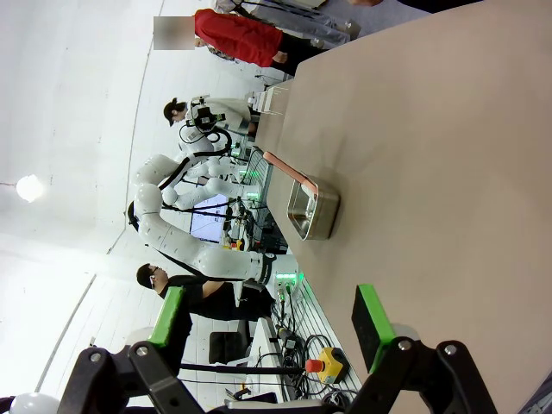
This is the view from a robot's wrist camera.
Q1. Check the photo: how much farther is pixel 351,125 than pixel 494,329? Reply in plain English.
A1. Looks like 16 inches.

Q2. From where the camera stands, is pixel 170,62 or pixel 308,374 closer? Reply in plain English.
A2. It's pixel 308,374.

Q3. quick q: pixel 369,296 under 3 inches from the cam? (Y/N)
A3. N.

